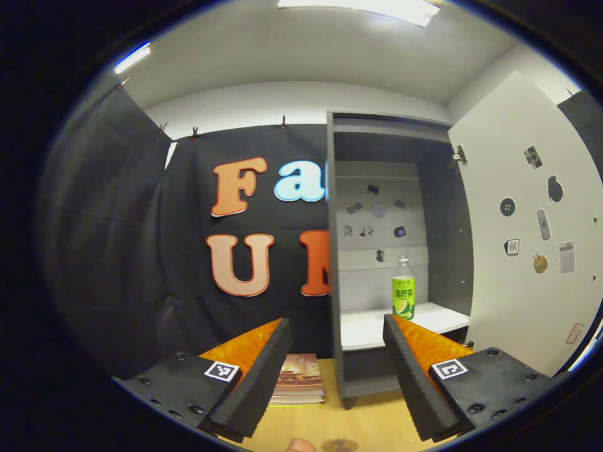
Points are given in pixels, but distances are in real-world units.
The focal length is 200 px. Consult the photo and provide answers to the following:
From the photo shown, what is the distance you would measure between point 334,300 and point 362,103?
210.4 cm

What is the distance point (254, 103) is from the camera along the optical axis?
5.399 feet

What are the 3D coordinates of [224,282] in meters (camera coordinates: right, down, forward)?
(-0.362, 0.286, 0.846)

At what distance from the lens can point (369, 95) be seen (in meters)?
1.661

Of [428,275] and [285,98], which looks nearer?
[428,275]

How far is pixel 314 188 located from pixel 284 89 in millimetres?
1679

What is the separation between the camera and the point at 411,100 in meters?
1.646

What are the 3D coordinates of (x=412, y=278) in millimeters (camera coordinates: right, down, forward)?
(280, 155, 439)

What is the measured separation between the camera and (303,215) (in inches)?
34.68

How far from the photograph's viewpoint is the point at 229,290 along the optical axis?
0.839 meters

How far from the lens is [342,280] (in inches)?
25.71

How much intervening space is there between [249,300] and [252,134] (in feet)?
3.175

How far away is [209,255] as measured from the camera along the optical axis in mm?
887

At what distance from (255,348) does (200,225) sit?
3.090 ft

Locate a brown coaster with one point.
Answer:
[338, 445]

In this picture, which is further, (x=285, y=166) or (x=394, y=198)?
(x=285, y=166)

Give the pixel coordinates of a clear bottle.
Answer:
[403,289]

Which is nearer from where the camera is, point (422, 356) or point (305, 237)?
point (422, 356)

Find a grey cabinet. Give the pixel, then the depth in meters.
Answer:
(336,263), 0.369 meters

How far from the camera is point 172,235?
880 millimetres
